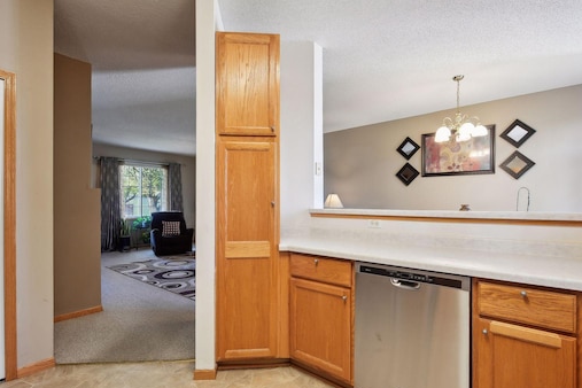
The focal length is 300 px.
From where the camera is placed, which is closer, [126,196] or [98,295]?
[98,295]

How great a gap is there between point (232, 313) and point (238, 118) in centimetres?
136

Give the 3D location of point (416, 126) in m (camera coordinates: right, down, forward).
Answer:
(2.14, -1.13, 5.20)

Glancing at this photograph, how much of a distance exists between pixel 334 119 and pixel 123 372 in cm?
482

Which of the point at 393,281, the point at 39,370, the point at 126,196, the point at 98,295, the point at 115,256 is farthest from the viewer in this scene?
the point at 126,196

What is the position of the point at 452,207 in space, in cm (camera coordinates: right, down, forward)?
(255, 22, 473)

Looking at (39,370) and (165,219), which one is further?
(165,219)

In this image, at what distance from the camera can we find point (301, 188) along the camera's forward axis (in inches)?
107

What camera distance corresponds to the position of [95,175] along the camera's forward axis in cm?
735

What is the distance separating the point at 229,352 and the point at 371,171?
4.45m

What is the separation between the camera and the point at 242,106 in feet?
7.02

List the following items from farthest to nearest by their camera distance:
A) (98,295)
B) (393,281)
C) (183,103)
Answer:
(183,103) → (98,295) → (393,281)

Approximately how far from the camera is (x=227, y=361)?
6.73ft

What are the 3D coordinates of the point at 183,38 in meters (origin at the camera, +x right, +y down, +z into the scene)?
(-0.98, -1.40, 2.78)

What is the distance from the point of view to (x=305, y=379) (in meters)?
1.94

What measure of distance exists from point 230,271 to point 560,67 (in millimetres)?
4149

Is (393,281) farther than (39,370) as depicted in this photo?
No

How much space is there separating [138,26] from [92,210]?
193 centimetres

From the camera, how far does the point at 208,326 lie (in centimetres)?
195

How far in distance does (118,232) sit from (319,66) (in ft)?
22.3

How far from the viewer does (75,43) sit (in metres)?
2.84

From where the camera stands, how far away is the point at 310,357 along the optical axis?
6.34ft

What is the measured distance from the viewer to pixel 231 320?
6.67 feet
